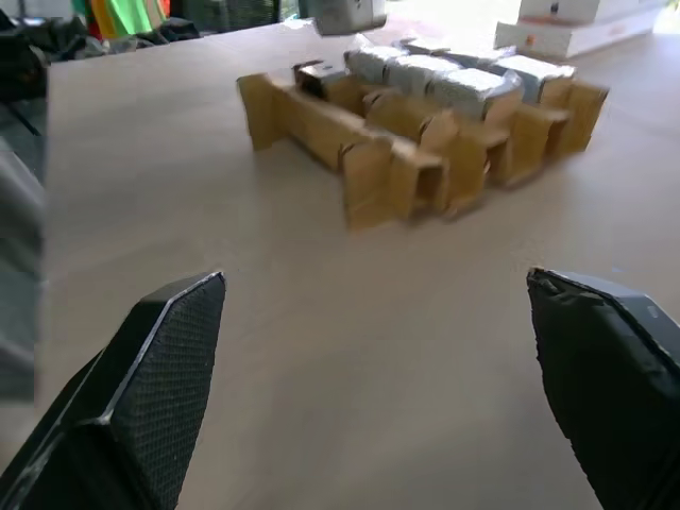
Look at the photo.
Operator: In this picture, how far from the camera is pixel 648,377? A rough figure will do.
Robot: ~6 centimetres.
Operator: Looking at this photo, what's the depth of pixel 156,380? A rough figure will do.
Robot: ~7 centimetres.
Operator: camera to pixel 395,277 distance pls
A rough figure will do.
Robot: ~19 centimetres.
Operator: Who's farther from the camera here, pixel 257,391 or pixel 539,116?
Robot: Pixel 539,116.
